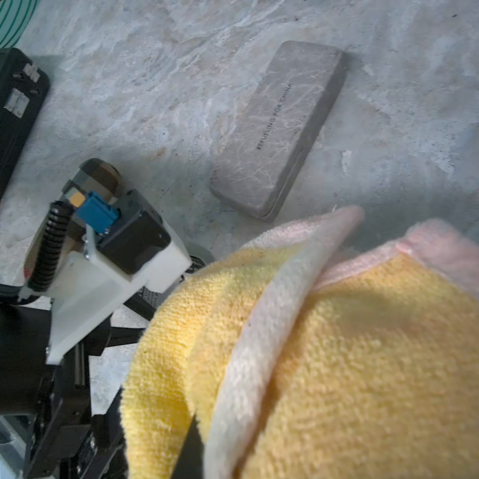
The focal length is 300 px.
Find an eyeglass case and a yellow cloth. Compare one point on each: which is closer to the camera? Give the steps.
Eyeglass case: at (278, 129), depth ~ 27.9 cm
Yellow cloth: at (394, 383), depth ~ 7.1 cm
Depths: 7.1 < 27.9
Closer to the camera: yellow cloth
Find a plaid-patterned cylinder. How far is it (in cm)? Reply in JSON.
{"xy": [93, 176], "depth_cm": 35.1}
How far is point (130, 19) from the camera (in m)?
0.47
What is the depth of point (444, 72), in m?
0.27
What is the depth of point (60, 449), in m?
0.17
